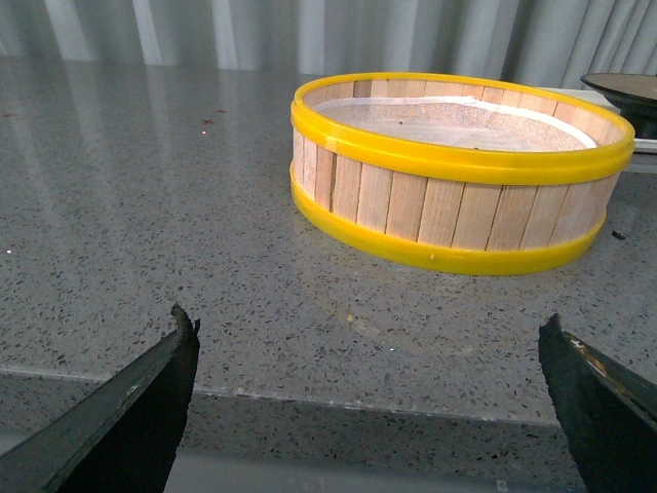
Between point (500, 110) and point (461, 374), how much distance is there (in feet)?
0.913

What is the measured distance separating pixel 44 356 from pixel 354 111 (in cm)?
28.8

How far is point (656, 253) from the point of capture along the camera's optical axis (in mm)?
246

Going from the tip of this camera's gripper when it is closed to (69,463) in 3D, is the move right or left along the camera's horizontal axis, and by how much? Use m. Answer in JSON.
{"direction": "left", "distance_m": 0.046}

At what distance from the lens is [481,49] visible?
2.215ft

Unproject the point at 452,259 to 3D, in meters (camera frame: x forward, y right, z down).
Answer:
(0.214, 0.065, 0.003)

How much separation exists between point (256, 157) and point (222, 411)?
9.92 inches

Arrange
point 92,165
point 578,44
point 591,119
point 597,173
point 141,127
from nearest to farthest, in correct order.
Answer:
point 597,173
point 591,119
point 92,165
point 141,127
point 578,44

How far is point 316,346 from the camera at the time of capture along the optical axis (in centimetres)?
17.1

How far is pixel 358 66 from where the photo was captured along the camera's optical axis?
738 millimetres

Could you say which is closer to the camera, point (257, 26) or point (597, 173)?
point (597, 173)

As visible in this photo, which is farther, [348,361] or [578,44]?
[578,44]

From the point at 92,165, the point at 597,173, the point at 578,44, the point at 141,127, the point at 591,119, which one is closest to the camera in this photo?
the point at 597,173

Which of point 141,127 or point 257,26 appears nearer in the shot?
point 141,127

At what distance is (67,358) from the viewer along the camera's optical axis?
0.160m

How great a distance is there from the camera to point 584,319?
191mm

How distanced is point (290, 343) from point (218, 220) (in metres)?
0.119

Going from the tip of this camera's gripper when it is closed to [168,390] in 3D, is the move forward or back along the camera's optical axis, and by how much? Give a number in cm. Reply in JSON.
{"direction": "back", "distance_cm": 1.9}

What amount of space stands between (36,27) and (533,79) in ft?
2.966

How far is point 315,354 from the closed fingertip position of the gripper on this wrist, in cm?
7.0

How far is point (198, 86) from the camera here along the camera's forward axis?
622mm

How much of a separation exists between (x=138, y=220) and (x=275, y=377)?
0.156 m

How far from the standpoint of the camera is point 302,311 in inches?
7.43

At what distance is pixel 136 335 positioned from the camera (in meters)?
0.172

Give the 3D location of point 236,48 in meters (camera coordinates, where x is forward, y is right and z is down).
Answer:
(0.716, -0.161, -0.358)

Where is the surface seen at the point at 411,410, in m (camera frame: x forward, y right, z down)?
(0.147, 0.030, 0.057)

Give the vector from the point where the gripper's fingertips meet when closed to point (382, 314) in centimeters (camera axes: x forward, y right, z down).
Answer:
(8.7, 1.6, 0.7)
